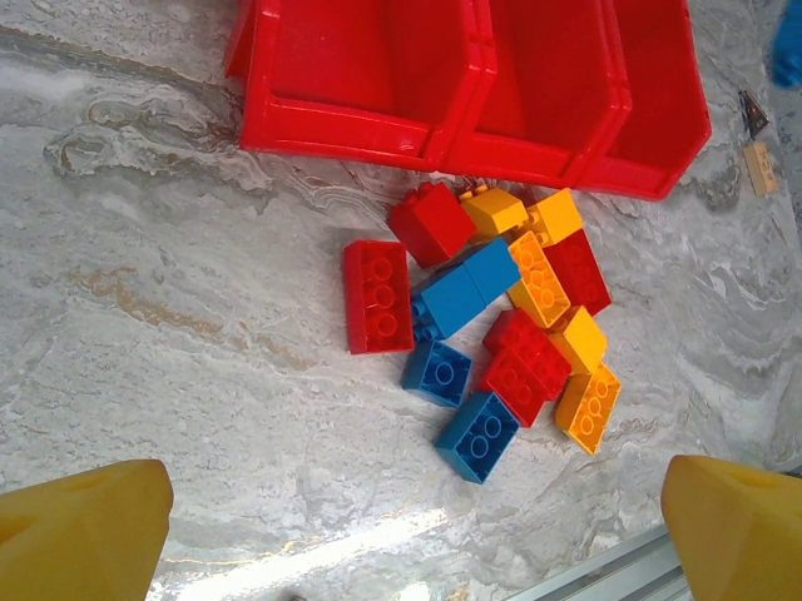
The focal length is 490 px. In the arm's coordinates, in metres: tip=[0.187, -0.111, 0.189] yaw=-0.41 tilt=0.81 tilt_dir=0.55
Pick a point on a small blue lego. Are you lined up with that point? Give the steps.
Small blue lego: pixel (491, 266)
Where the gripper would land if lowered straight down: (226, 429)
Gap right in the picture ≈ 0.150 m
Gap up in the picture ≈ 0.099 m
Picture right, in the arm's axes = (cos(yaw), sin(yaw)) = (cos(-0.41), sin(-0.41)) = (0.917, -0.399)
Picture up, in the arm's axes = (-sin(yaw), cos(yaw)) = (0.399, 0.917)
Move = gap right · picture right + gap up · picture up = 0.150 · (0.917, -0.399) + 0.099 · (0.399, 0.917) = (0.177, 0.031) m
Goal = tip + move = (0.187, -0.111) + (0.177, 0.031) = (0.364, -0.080) m
Length of the move = √(0.177² + 0.031²) = 0.180 m
Lined up (within 0.02 m)? 0.180 ≥ 0.02, so no
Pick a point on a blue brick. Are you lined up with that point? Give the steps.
Blue brick: pixel (474, 441)
Where the gripper would land if lowered straight down: (226, 429)
Gap right in the picture ≈ 0.147 m
Gap up in the picture ≈ -0.010 m
Picture right, in the arm's axes = (cos(yaw), sin(yaw)) = (cos(-0.41), sin(-0.41)) = (0.917, -0.399)
Picture up, in the arm's axes = (-sin(yaw), cos(yaw)) = (0.399, 0.917)
Move = gap right · picture right + gap up · picture up = 0.147 · (0.917, -0.399) + (-0.010) · (0.399, 0.917) = (0.131, -0.068) m
Goal = tip + move = (0.187, -0.111) + (0.131, -0.068) = (0.318, -0.179) m
Length of the move = √(0.131² + (-0.068)²) = 0.148 m
Lined up (within 0.02 m)? 0.148 ≥ 0.02, so no
